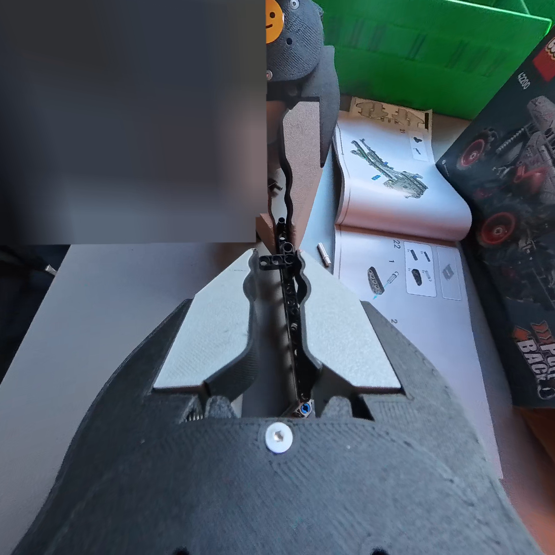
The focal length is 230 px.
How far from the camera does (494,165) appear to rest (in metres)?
0.210

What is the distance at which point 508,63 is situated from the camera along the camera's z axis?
0.259 metres

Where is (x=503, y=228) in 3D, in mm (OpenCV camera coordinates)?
(194, -42, 200)

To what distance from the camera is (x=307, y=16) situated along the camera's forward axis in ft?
0.464

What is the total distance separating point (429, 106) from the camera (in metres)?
0.317

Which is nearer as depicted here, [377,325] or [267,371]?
[377,325]

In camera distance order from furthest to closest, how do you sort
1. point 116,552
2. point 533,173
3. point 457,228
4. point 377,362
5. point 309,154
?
point 457,228
point 533,173
point 309,154
point 377,362
point 116,552

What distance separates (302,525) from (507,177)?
278mm

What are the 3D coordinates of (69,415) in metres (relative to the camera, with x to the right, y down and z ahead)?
(-0.142, 0.095, 0.159)

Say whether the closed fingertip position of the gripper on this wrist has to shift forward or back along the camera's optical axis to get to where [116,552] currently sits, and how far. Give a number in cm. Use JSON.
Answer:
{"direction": "back", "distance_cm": 11.6}

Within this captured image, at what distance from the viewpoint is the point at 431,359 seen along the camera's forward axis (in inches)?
7.62

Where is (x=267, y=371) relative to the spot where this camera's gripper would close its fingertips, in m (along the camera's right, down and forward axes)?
(-0.008, 0.087, 0.028)

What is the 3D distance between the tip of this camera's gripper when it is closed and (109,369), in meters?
0.150

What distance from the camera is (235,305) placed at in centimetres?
9.2

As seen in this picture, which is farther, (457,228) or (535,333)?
(457,228)

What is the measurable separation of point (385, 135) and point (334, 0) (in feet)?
0.465

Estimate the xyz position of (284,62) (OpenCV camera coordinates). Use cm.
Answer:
(0.4, -13.3, 14.4)

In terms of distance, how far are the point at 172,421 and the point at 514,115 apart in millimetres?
313

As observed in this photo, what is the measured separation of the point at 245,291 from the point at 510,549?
92 mm

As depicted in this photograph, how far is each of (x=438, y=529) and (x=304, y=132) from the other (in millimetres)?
180

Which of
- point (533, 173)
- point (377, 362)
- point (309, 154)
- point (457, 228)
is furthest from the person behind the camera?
point (457, 228)

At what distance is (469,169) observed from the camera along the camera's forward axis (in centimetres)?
23.5

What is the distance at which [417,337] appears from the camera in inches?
7.86

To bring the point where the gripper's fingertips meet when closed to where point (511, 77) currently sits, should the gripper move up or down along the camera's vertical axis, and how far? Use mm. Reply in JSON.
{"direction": "up", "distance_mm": 156}

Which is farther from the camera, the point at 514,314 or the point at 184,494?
the point at 514,314

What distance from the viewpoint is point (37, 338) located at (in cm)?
17.6

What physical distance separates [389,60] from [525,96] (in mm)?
159
